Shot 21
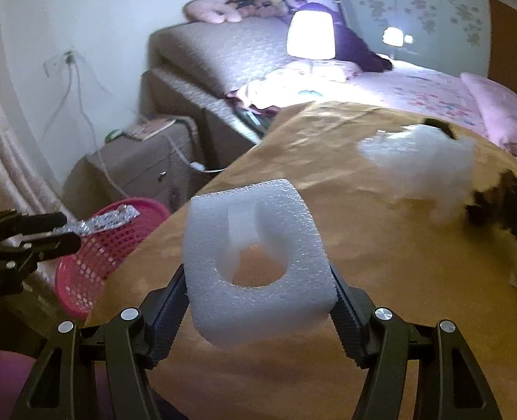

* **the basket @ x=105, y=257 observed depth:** 346 mm
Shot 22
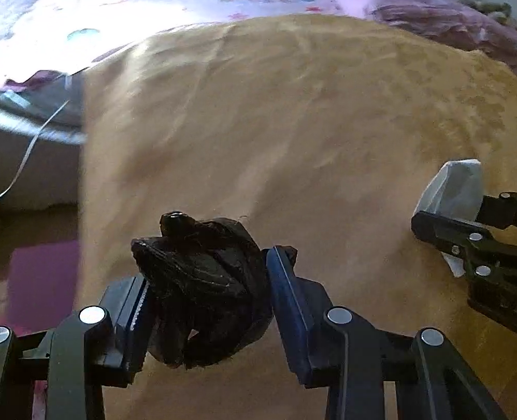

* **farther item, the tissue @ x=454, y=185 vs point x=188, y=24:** point x=188, y=24
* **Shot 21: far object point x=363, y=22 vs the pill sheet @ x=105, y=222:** point x=363, y=22
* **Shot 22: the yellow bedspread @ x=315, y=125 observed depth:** 235 mm
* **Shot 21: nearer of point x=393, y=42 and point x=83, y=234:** point x=83, y=234
